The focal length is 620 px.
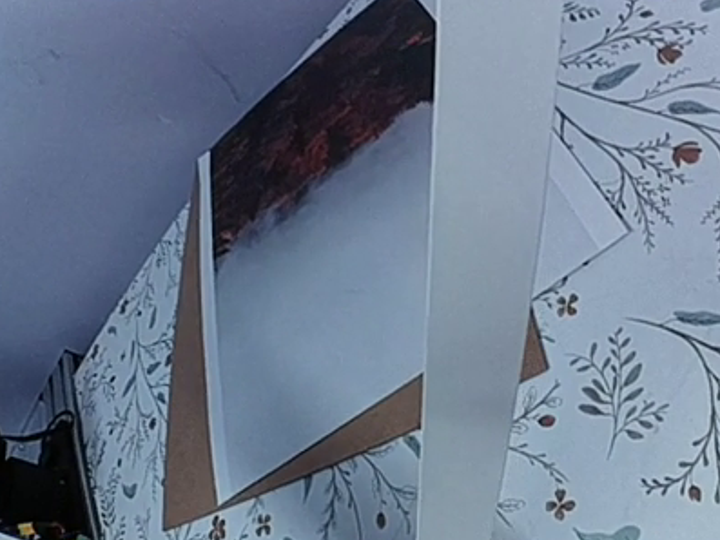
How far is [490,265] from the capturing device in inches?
5.48

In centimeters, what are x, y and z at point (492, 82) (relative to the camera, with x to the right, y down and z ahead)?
(2.7, -3.9, 12.2)

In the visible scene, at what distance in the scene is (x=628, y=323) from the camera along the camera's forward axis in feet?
0.821

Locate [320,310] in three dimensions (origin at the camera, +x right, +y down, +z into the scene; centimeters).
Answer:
(-2.5, 2.6, 39.5)

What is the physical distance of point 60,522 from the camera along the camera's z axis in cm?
48.8

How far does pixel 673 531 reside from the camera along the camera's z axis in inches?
7.70

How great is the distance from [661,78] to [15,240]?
2.089 feet

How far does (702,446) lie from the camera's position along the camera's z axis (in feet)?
0.669

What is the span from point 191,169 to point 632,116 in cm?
50.4

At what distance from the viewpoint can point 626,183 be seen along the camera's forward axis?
11.14 inches

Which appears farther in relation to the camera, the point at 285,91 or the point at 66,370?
the point at 66,370

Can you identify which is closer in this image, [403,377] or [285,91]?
[403,377]

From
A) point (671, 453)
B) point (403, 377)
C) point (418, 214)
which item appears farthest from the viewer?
point (418, 214)

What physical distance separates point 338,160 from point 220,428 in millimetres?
213

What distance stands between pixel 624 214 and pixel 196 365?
0.332m

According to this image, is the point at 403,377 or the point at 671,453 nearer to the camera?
the point at 671,453

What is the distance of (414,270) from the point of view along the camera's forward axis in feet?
1.162

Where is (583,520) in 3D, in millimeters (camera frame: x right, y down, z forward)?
(89, 100, 222)

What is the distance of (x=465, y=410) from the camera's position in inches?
6.16

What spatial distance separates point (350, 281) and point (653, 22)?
246mm

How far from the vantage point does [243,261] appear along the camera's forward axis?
1.600ft

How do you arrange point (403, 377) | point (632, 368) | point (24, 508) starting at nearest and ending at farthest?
point (632, 368)
point (403, 377)
point (24, 508)
